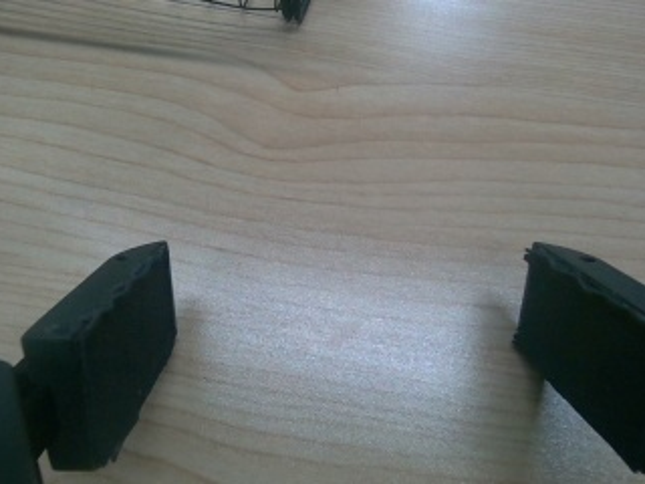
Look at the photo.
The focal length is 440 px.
Question: Which is at less depth: the spot at pixel column 601, row 99 or the spot at pixel column 97, row 184?
a: the spot at pixel column 601, row 99
b: the spot at pixel column 97, row 184
Answer: b

Question: Depth to the spot at pixel column 311, row 287, please.
a: 10.9 cm
b: 18.3 cm
Answer: a

Question: The spot at pixel column 381, row 87 or the spot at pixel column 236, row 214: which one is farther away from the camera?
a: the spot at pixel column 381, row 87
b: the spot at pixel column 236, row 214
Answer: a

Question: How far is the spot at pixel column 381, row 87 from the spot at pixel column 498, row 450?
a: 10.8 cm
b: 18.7 cm
c: 32.4 cm
Answer: a

Question: What is the true 3D distance from the spot at pixel column 236, row 214 to the spot at pixel column 77, row 39?
a: 24.0 cm
b: 9.5 cm
c: 15.1 cm
Answer: b

